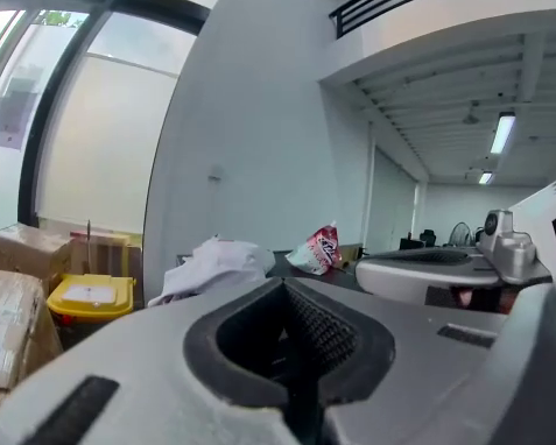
The surface at (156, 89) — depth?
A. 0.45 metres
B. 0.22 metres
C. 0.11 metres
D. 0.91 metres
-> D. 0.91 metres
What distance is the surface at (287, 117) from the camera at?
A. 13.11 metres
B. 6.00 metres
C. 2.74 metres
D. 1.25 metres
-> D. 1.25 metres
How far is the surface at (247, 200) away from the surface at (156, 89)?
A. 1.11 metres
B. 1.84 metres
C. 0.67 metres
D. 3.05 metres
-> A. 1.11 metres
